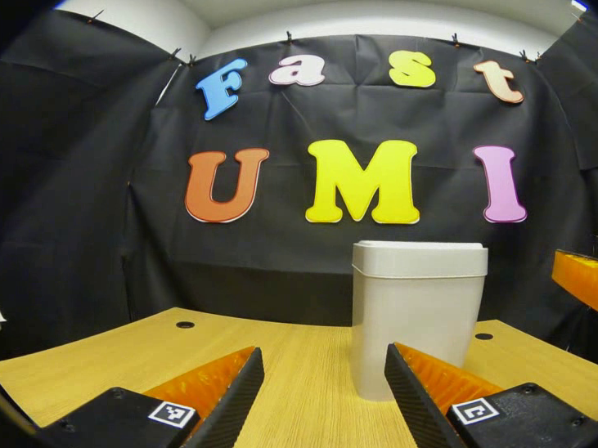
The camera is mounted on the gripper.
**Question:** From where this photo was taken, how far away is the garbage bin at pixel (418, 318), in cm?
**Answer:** about 28.7 cm

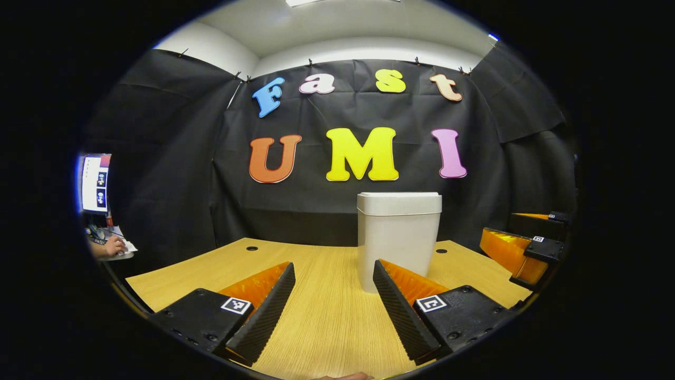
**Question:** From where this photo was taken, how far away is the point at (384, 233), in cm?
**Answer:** about 32.7 cm

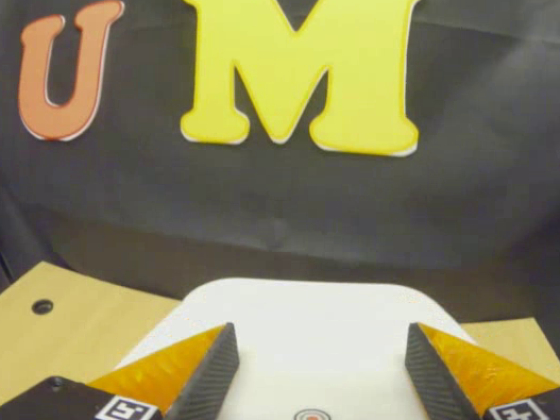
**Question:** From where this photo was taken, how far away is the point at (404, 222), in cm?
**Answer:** about 45.9 cm

